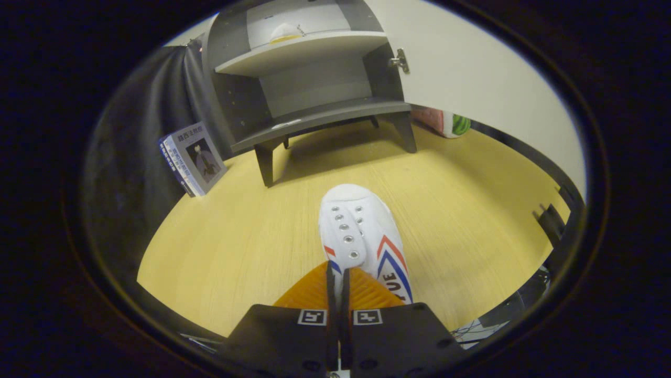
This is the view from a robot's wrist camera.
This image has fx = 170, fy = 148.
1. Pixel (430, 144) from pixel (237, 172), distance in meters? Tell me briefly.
It's about 0.594 metres.
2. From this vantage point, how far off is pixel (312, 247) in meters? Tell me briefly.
About 0.219 metres from the camera.
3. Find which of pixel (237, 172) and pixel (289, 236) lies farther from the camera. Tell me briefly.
My answer is pixel (237, 172).
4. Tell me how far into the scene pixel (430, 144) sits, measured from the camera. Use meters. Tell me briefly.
Depth: 0.378 metres.
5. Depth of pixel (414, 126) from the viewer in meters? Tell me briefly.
The depth is 0.504 metres.
